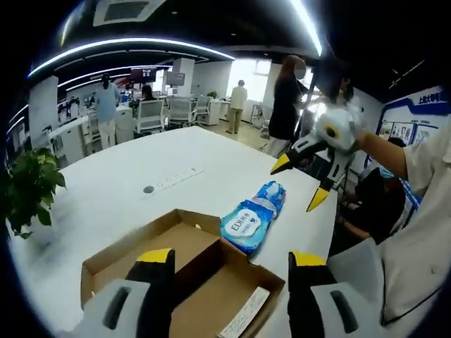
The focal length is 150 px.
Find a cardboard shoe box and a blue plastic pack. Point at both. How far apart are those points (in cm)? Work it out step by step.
Cardboard shoe box: at (216, 279), depth ≈ 27.3 cm
Blue plastic pack: at (244, 225), depth ≈ 36.8 cm
Offset across the image ≈ 12.1 cm
Depth offset = 36.8 − 27.3 = 9.5 cm
Straight-line distance = √(offset across the image² + depth offset²) = √(12.1² + 9.5²) = 15.4 cm
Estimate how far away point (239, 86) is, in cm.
295.0
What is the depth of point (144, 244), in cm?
28.8
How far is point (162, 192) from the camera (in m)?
0.470
